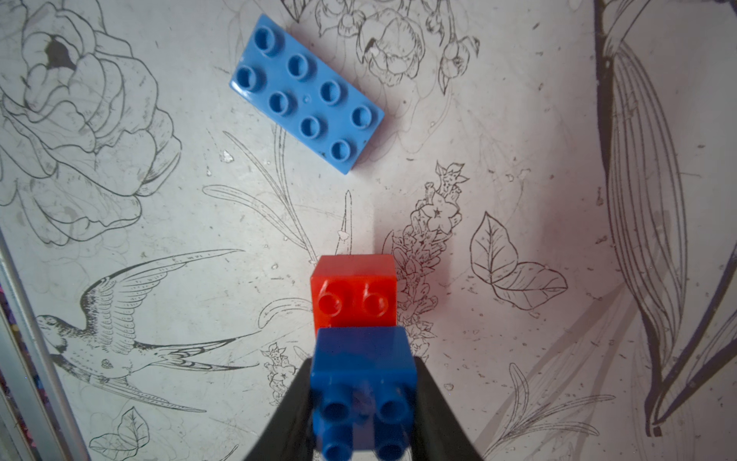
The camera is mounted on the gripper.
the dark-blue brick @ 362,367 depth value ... 7.8 centimetres
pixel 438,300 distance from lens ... 15.8 centimetres
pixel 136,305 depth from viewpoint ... 17.2 centimetres
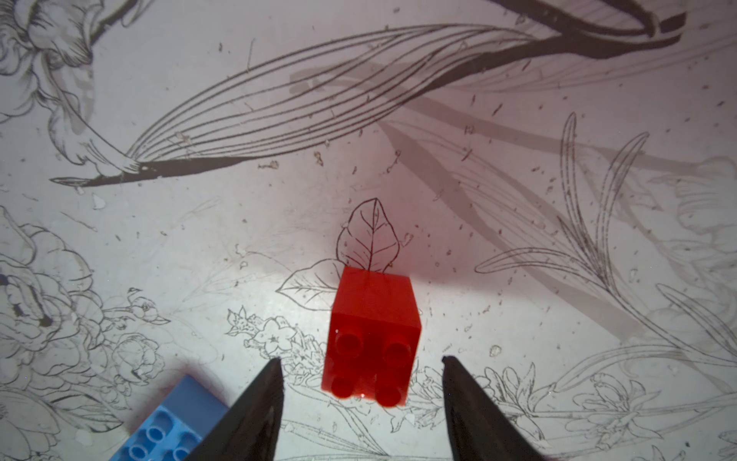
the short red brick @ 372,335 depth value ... 8.9 centimetres
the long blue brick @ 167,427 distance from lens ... 12.7 centimetres
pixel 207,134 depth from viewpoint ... 11.6 centimetres
